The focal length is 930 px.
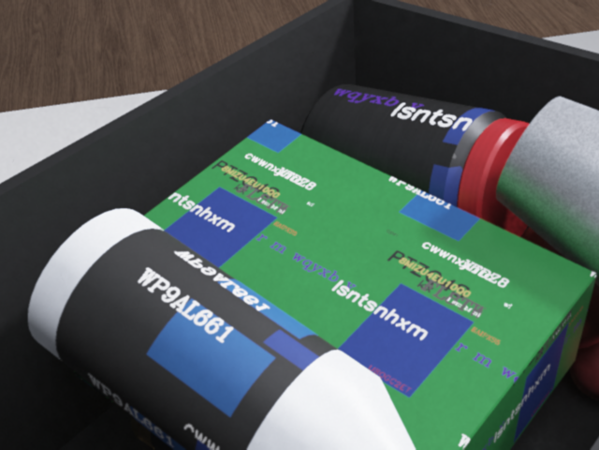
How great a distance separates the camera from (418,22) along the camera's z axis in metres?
0.575

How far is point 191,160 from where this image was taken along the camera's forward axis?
20.90 inches

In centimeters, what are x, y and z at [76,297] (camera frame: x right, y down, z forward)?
(-8.0, 2.6, 33.9)

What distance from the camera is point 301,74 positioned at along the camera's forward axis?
585 mm

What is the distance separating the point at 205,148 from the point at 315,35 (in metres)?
0.108

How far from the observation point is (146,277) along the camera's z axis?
0.337 metres

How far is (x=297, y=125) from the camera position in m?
0.599

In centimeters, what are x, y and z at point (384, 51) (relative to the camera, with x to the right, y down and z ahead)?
(5.5, -11.3, 60.5)

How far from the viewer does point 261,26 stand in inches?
96.84

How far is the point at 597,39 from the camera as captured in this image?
90.4 centimetres

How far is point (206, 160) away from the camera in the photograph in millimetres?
541

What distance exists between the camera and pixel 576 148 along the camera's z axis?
0.424 meters

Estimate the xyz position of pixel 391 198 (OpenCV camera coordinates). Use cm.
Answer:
(4.7, -1.4, 47.2)

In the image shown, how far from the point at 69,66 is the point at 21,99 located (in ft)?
0.600

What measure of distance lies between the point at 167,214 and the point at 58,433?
148 mm

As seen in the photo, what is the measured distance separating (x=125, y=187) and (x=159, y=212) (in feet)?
0.116

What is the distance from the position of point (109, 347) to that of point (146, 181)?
0.619ft
